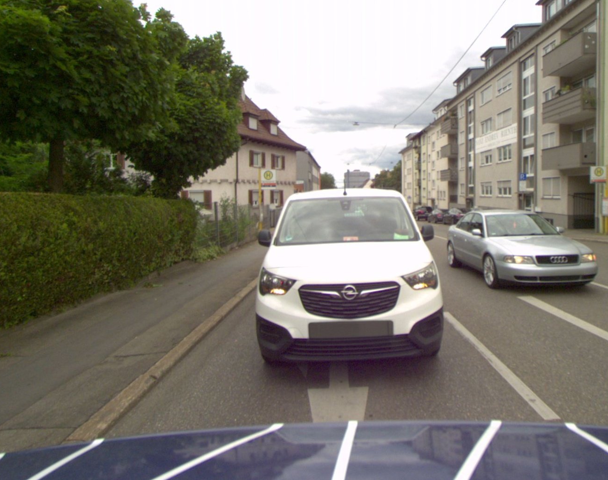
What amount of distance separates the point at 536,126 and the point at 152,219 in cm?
2589

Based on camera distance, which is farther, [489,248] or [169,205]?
[169,205]

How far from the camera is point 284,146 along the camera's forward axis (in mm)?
34424

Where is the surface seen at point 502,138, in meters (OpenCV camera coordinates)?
(16.07, -8.12, 31.69)

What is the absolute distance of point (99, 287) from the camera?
707 centimetres

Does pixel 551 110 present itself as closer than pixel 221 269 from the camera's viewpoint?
No

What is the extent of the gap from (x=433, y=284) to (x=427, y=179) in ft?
198

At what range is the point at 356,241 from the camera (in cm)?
565

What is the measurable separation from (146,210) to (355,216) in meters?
5.16

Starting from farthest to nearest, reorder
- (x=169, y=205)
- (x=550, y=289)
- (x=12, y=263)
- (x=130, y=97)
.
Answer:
1. (x=169, y=205)
2. (x=550, y=289)
3. (x=130, y=97)
4. (x=12, y=263)

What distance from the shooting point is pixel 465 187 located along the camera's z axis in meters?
41.8

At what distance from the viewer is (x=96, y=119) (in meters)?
5.92

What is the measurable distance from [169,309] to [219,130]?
4.65 metres

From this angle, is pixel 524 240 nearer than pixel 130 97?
No

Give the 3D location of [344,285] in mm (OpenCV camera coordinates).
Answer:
(383, 386, 3647)

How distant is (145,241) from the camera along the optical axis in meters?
8.31

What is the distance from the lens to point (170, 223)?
31.7 feet

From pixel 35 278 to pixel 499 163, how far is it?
33662 millimetres

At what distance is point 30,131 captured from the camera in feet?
18.5

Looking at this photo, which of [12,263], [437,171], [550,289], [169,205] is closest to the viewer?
[12,263]

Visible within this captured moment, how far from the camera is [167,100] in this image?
22.7 feet

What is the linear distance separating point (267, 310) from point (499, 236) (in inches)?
283

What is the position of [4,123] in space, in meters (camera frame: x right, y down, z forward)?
(-3.80, -1.53, 5.93)
